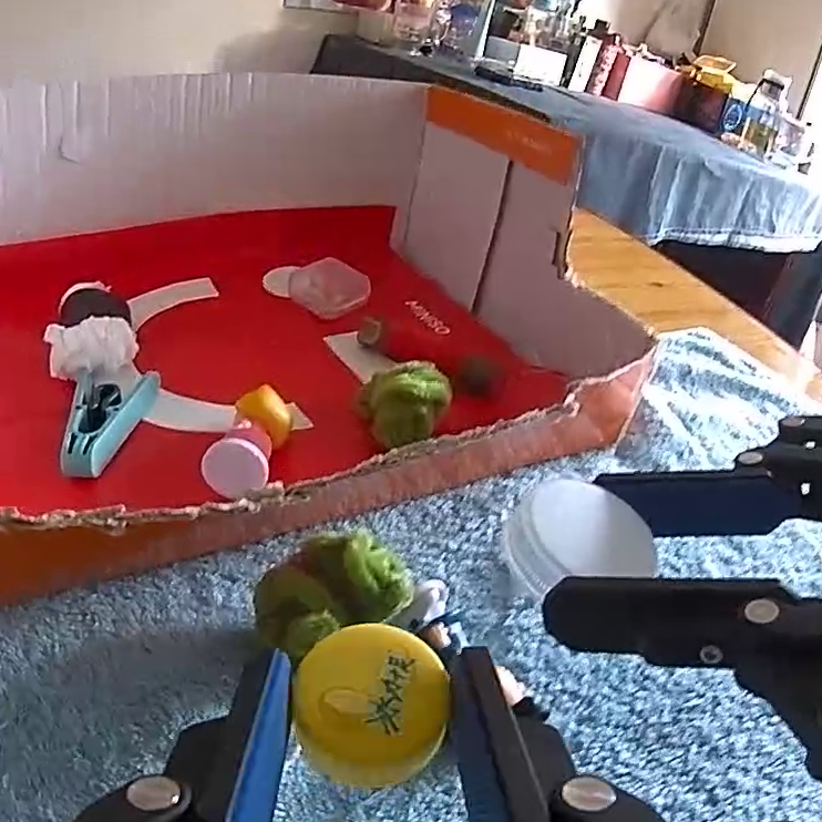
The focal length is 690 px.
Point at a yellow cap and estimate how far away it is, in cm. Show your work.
Location: (370, 694)
Endpoints: (371, 623), (371, 788)
Apparent span = 788 - 623 = 165 px
Real span: about 3.0 cm
Distance = focal length * real span / apparent span = 690 * 3.0 / 165 = 12.5 cm
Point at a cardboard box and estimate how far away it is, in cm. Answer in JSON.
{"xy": [475, 178], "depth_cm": 33.8}
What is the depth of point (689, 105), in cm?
142.1
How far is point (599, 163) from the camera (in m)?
0.907
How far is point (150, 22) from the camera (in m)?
1.023
